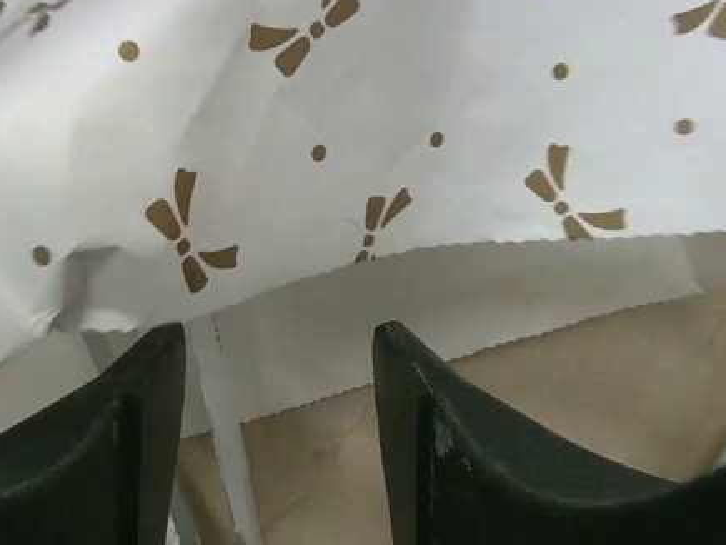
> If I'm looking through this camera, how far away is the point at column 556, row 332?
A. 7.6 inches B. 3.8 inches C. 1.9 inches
A
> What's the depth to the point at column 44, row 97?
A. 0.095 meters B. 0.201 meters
A
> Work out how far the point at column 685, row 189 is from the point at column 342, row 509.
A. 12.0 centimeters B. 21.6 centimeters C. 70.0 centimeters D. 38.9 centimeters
A
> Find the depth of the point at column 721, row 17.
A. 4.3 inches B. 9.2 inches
A
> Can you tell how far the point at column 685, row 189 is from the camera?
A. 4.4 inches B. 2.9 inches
A
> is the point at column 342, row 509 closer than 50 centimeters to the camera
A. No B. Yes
B
